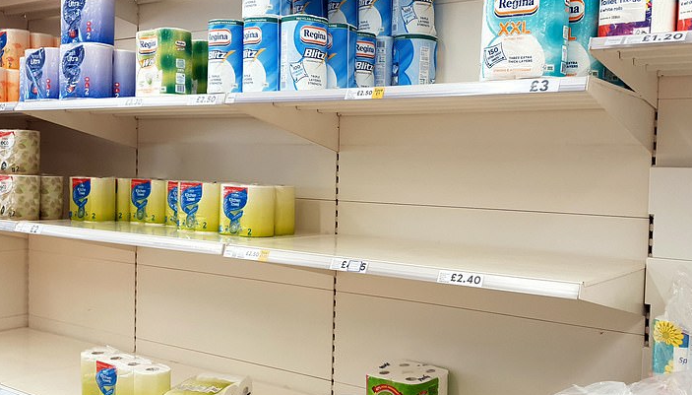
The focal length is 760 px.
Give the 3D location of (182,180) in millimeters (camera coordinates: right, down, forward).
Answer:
(-642, -66, 2998)

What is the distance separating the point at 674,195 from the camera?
1.99 m

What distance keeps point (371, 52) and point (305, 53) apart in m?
0.22

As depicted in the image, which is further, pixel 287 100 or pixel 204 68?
pixel 204 68

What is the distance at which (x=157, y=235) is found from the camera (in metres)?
2.48

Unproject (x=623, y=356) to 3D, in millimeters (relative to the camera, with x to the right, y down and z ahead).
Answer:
(779, 445, 2112)

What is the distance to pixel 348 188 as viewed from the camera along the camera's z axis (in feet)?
8.71

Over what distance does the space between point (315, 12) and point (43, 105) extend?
3.60ft

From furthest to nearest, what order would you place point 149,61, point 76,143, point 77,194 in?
point 76,143, point 77,194, point 149,61

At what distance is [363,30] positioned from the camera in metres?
2.33

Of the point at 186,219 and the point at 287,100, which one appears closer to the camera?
the point at 287,100

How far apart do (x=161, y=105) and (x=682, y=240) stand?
161cm

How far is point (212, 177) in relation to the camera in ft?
10.1

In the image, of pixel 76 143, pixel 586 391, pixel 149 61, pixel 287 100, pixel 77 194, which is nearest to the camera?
pixel 586 391

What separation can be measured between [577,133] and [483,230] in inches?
16.1

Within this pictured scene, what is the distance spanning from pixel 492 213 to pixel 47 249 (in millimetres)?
2437

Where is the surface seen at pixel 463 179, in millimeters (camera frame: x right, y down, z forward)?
(370, -56, 2395)

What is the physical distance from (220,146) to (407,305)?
40.8 inches

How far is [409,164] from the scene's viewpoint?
251cm

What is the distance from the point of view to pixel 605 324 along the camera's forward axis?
2138mm

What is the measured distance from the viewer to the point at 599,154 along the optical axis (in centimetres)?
214

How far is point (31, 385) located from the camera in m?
2.88

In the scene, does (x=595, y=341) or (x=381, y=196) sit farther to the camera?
(x=381, y=196)
